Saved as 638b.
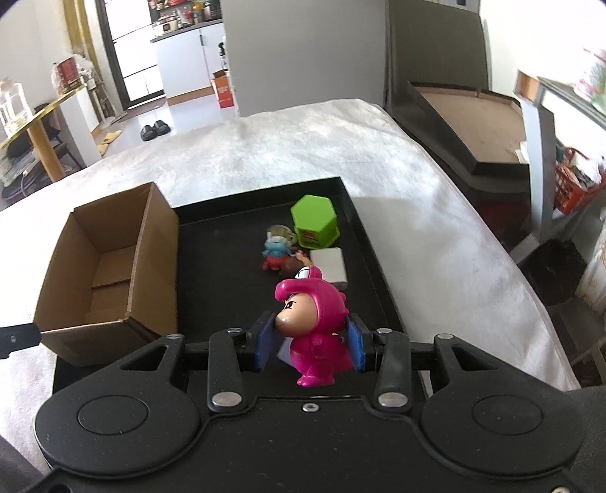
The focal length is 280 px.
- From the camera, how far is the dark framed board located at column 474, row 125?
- 53.6 cm
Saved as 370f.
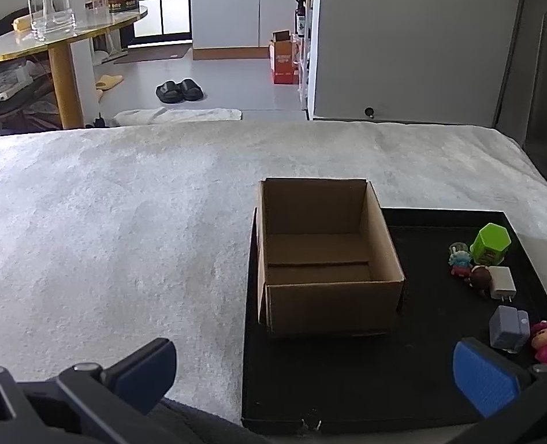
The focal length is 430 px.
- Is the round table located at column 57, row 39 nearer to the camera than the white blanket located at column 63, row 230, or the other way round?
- The white blanket
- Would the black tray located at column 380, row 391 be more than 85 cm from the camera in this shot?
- No
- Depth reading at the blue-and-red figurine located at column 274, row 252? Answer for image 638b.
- 32.2 cm
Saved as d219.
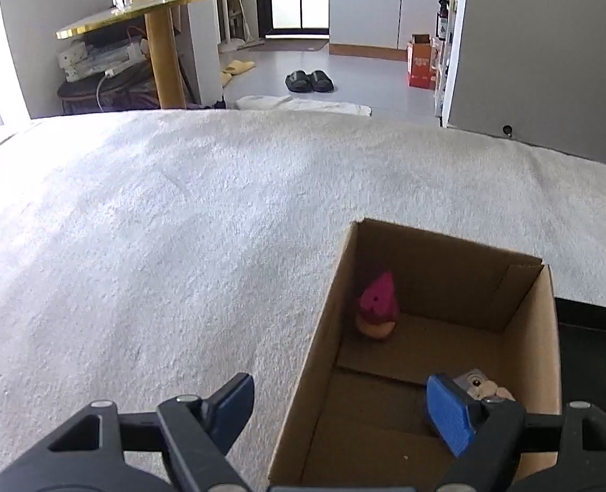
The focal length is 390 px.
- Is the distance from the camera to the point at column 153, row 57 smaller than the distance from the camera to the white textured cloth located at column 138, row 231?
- No
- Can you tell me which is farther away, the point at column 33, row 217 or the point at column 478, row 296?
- The point at column 33, row 217
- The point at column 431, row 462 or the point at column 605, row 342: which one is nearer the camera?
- The point at column 431, row 462
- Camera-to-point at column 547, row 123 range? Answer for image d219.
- 133.2 cm
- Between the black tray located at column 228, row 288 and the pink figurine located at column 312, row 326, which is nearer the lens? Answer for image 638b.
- The pink figurine
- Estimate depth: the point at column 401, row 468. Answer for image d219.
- 23.0 cm
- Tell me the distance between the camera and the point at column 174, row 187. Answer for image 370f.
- 76.2 cm
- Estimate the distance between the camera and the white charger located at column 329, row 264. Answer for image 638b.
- 30.9 cm
